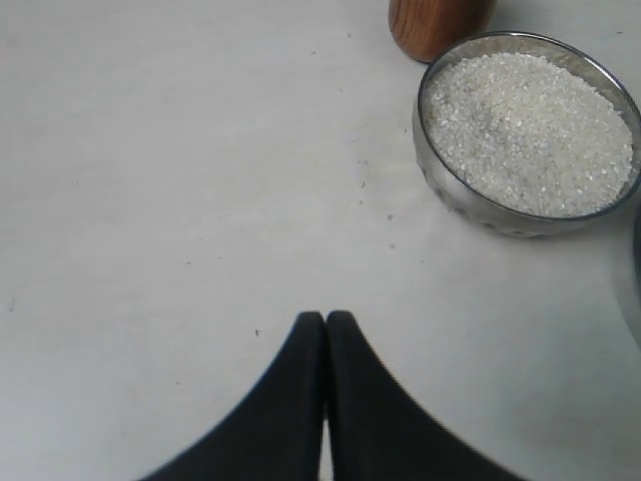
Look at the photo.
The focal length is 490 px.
forward reach from the jaw tips to the bowl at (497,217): 159 millimetres
the bowl lateral side vs the fingertips: right
